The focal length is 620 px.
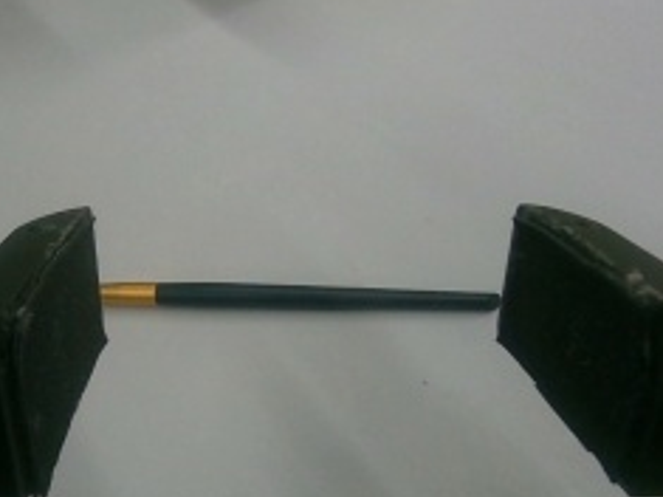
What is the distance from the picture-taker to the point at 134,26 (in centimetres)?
29.6

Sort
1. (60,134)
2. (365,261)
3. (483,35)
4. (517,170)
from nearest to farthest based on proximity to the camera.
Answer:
(365,261) → (517,170) → (60,134) → (483,35)

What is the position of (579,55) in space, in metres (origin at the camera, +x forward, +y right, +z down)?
(0.263, 0.099, -0.078)

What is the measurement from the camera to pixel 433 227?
21.2 cm

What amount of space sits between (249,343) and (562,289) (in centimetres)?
11.5

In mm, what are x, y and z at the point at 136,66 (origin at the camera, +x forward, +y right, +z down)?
(276, -90, -84)

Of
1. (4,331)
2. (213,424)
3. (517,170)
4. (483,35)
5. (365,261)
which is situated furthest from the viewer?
(483,35)

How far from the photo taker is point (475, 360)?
0.182 m

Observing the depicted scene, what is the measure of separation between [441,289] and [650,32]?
0.157 meters

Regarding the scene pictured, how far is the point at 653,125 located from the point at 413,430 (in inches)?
5.81

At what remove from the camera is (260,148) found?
0.787ft

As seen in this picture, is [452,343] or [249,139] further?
[249,139]

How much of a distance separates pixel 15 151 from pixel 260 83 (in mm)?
109

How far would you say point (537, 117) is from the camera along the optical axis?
242 millimetres

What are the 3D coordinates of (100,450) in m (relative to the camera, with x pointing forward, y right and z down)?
(0.169, -0.067, 0.058)

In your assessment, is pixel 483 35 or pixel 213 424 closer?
pixel 213 424

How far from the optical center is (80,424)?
17.4 cm

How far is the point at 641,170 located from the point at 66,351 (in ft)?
0.672

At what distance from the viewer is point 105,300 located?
19.9 centimetres

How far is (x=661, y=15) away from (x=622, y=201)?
11.0 cm

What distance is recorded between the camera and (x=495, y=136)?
23.6 centimetres

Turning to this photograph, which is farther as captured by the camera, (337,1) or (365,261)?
(337,1)

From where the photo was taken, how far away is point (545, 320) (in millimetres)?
97
